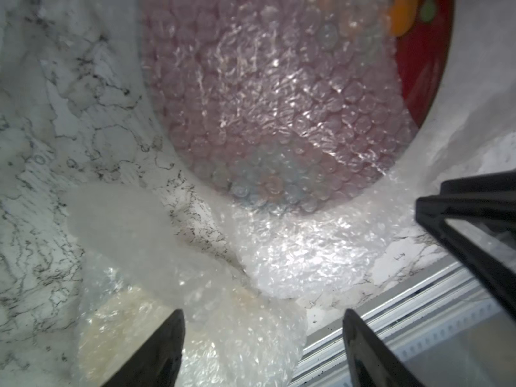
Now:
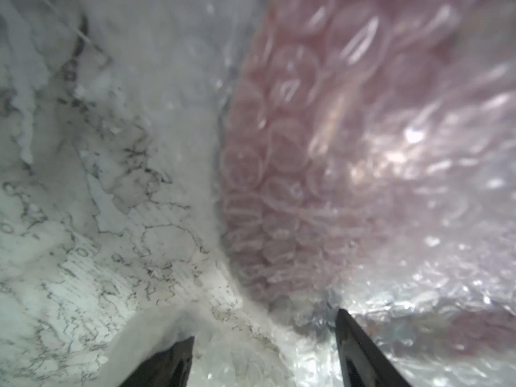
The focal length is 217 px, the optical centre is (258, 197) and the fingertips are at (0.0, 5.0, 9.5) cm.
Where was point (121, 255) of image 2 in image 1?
[74, 159]
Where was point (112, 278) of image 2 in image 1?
[67, 187]
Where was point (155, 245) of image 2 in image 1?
[104, 146]
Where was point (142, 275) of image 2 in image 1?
[94, 179]
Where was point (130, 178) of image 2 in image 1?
[81, 83]
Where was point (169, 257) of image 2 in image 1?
[116, 159]
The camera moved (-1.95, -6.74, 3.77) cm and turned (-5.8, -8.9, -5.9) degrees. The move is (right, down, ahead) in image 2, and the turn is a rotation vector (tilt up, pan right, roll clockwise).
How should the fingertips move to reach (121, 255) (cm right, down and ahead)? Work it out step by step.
Same point in image 1: (74, 159)
Lens distortion: small
With the camera's turn undone = (74, 159) rotated by (5.8, 8.9, 5.9) degrees = (127, 126)
Parallax in y = 126 - 255 = -129 px
Pixels from centre = 126 - 197 = -71 px
Depth = (focal length · move down - pixels from centre · move ahead) / parallax = (217 · (-6.74) - (-71) · 3.77) / (-129) = (-1462.58 - (-267.67)) / (-129) = -1194.91 / (-129) = 9.3 cm
Right of the camera ≈ -6.0 cm
Down from the camera ≈ 2.3 cm
From the fingertips = (right, down, depth) - fingertips = (-6.0, 2.3, 9.3) - (0.0, 5.0, 9.5) = (-6.0, -2.7, -0.2) cm
Would the fingertips close on that exact spot? no
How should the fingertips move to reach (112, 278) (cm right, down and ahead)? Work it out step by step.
Same point in image 1: (67, 187)
Lens distortion: small
With the camera's turn undone = (67, 187) rotated by (5.8, 8.9, 5.9) degrees = (121, 151)
Parallax in y = 151 - 278 = -127 px
Pixels from centre = 151 - 197 = -46 px
Depth = (focal length · move down - pixels from centre · move ahead) / parallax = (217 · (-6.74) - (-46) · 3.77) / (-127) = (-1462.58 - (-173.42)) / (-127) = -1289.16 / (-127) = 10.2 cm
Right of the camera ≈ -6.9 cm
Down from the camera ≈ 3.6 cm
From the fingertips = (right, down, depth) - fingertips = (-6.9, 3.6, 10.2) - (0.0, 5.0, 9.5) = (-6.9, -1.4, 0.7) cm
Would the fingertips close on that exact spot? no
